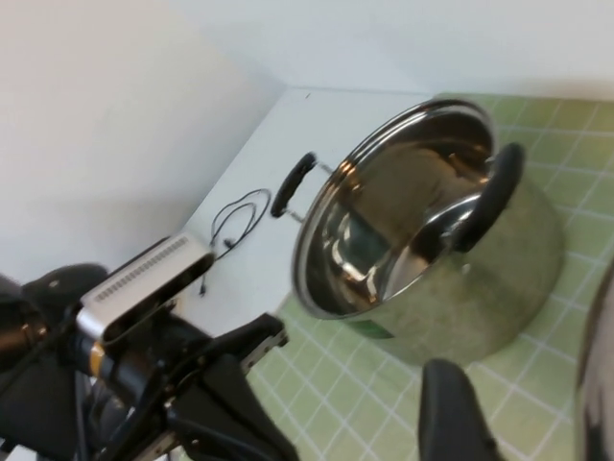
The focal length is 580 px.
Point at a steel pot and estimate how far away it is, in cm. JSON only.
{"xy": [429, 247], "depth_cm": 61.9}
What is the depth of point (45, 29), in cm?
124.7
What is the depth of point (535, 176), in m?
0.588
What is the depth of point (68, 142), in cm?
134.2
